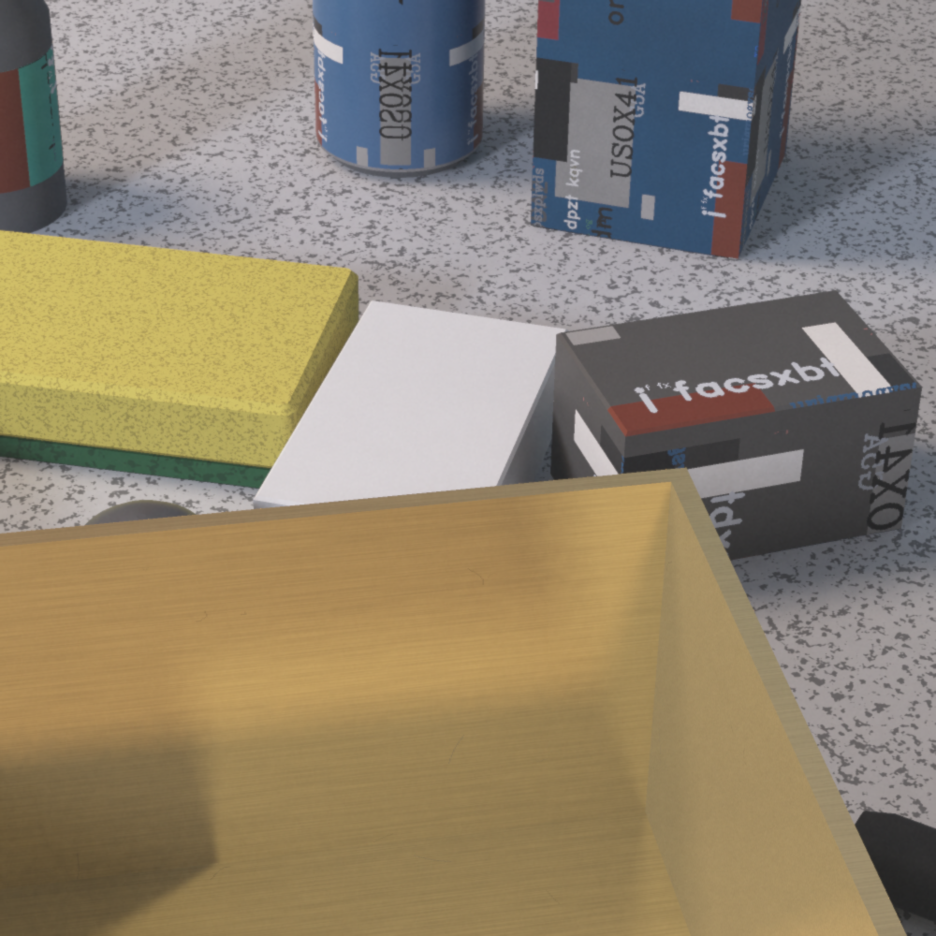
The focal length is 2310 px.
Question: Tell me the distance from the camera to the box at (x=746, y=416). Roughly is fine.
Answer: 21 inches

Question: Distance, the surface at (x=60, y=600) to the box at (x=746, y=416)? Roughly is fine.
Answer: 7 inches

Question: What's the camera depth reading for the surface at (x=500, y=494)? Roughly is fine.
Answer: 17 inches

